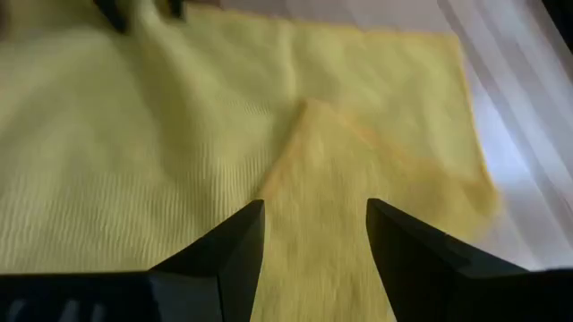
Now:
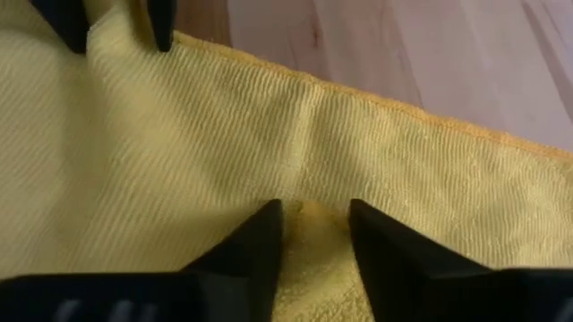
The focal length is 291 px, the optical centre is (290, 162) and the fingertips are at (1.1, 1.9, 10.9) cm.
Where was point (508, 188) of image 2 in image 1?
[417, 66]
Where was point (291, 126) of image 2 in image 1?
[282, 56]
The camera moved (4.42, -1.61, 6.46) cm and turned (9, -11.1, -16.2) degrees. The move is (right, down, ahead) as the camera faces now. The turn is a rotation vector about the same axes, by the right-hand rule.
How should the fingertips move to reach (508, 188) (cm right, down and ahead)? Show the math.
In image 1: (417, 66)
Lens distortion: small
Corrected for the turn = (417, 66) rotated by (-9, 11.1, 16.2) degrees = (504, 156)
Shift in y = 156 - 188 = -32 px
Pixels from centre = 156 - 162 = -6 px
Depth = (focal length · move down - pixels from centre · move ahead) / shift = (291 · (-1.61) - (-6) · 6.46) / (-32) = (-468.51 - (-38.76)) / (-32) = -429.75 / (-32) = 13.4 cm
Right of the camera ≈ 10.2 cm
Down from the camera ≈ 1.2 cm
From the fingertips = (right, down, depth) - fingertips = (10.2, 1.2, 13.4) - (1.1, 1.9, 10.9) = (9.1, -0.7, 2.5) cm
If I closed now, would that point be between the fingertips? no
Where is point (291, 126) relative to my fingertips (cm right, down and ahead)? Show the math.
In image 1: (282, 56)
Lens distortion: small
Corrected for the turn = (282, 56) rotated by (-9, 11.1, 16.2) degrees = (361, 113)
Shift in x = 361 - 291 = 70 px
Pixels from centre = 361 - 290 = 71 px
Depth = (focal length · move right - pixels from centre · move ahead) / shift = (291 · 4.42 - 71 · 6.46) / 70 = (1286.22 - 458.66) / 70 = 827.56 / 70 = 11.8 cm
Right of the camera = (x - centre x) · depth / focal length = (291 - 290) · 11.8 / 291 = 0.0 cm
Down from the camera = (y - centre y) · depth / focal length = (126 - 162) · 11.8 / 291 = -1.5 cm
From the fingertips = (right, down, depth) - fingertips = (0.0, -1.5, 11.8) - (1.1, 1.9, 10.9) = (-1.1, -3.4, 0.9) cm
If I closed now, would that point be between the fingertips? no
